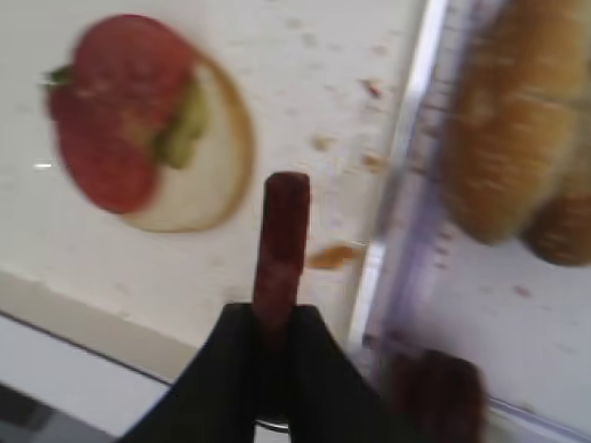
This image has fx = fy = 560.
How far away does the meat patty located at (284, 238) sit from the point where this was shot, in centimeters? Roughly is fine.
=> 11 cm
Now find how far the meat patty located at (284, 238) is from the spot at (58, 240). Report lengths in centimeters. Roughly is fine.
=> 22 cm
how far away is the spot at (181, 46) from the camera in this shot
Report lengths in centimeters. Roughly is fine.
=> 23 cm
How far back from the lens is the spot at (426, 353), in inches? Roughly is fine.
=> 9 in
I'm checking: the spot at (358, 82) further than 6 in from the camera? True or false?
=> True
